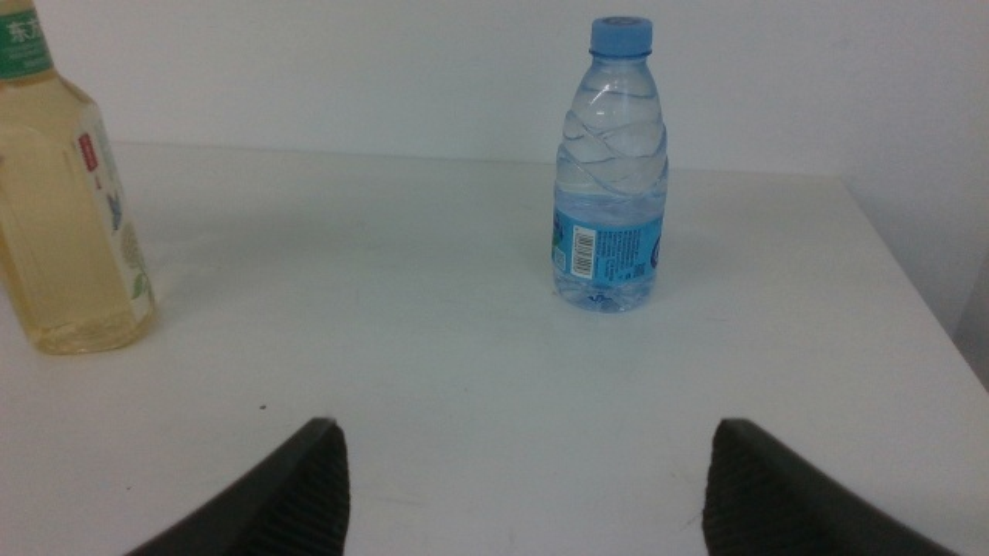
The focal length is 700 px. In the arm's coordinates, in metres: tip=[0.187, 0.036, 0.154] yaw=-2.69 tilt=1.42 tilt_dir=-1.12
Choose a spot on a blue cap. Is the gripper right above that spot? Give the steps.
Blue cap: at (620, 33)
Going straight down, the gripper lands: below the image
Offset right in the image ≈ 0.055 m
Offset up in the image ≈ 0.273 m
Image right, in the arm's axes = (cos(yaw), sin(yaw)) = (cos(-2.69), sin(-2.69)) = (-0.900, -0.436)
Image up, in the arm's axes = (-sin(yaw), cos(yaw)) = (0.436, -0.900)
Move = offset right × image right + offset up × image up = 0.055 × (-0.900, -0.436) + 0.273 × (0.436, -0.900) = (0.070, -0.270) m
New position = tip + move = (0.187, 0.036) + (0.070, -0.270) = (0.257, -0.234) m
Distance to move = √(0.070² + (-0.270)²) = 0.279 m
Lined up (within 0.02 m)? 0.279 ≥ 0.02, so no
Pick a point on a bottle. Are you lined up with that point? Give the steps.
Bottle: at (612, 167)
Going straight down, the gripper lands: below the image
Offset right in the image ≈ 0.056 m
Offset up in the image ≈ 0.269 m
Image right, in the arm's axes = (cos(yaw), sin(yaw)) = (cos(-2.69), sin(-2.69)) = (-0.900, -0.436)
Image up, in the arm's axes = (-sin(yaw), cos(yaw)) = (0.436, -0.900)
Move = offset right × image right + offset up × image up = 0.056 × (-0.900, -0.436) + 0.269 × (0.436, -0.900) = (0.067, -0.267) m
New position = tip + move = (0.187, 0.036) + (0.067, -0.267) = (0.254, -0.231) m
Distance to move = √(0.067² + (-0.267)²) = 0.275 m
Lined up (within 0.02 m)? 0.275 ≥ 0.02, so no
